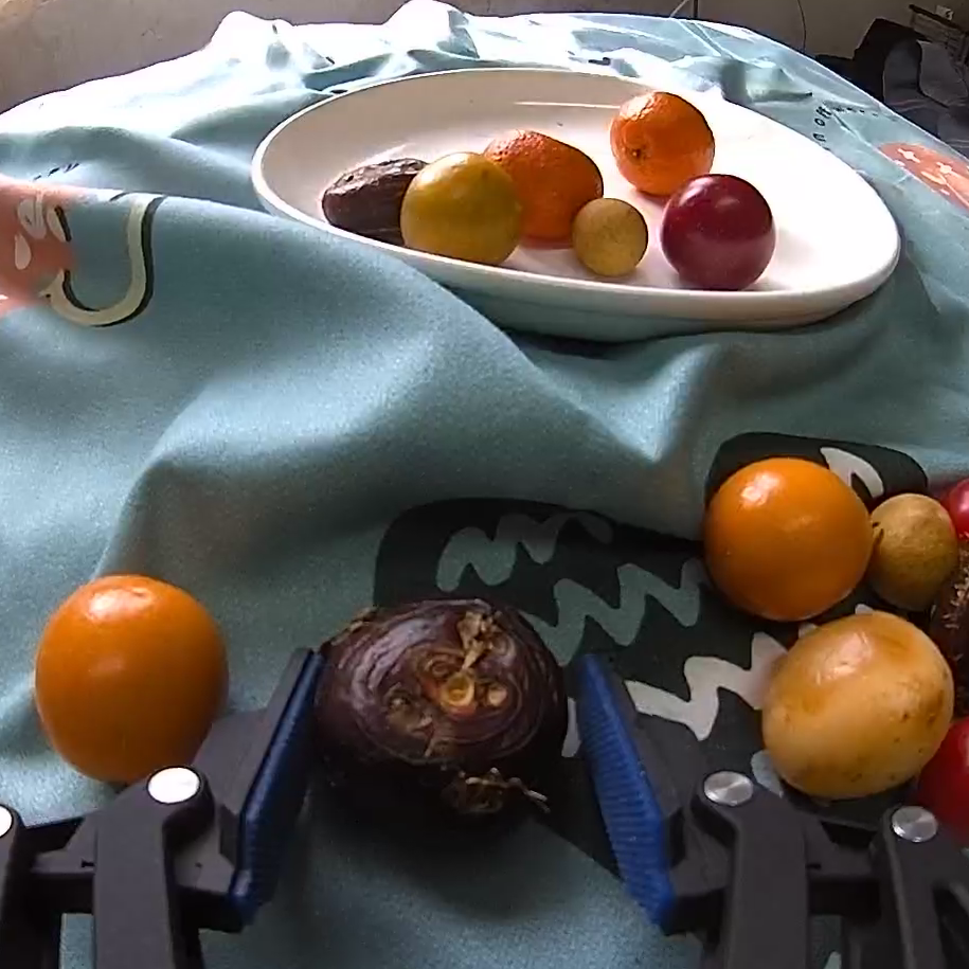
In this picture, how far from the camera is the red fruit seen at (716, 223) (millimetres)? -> Around 178 mm
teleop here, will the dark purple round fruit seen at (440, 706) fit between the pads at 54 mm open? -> Yes
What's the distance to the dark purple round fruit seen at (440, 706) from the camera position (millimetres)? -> Around 98 mm
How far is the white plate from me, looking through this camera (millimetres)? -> Around 206 mm
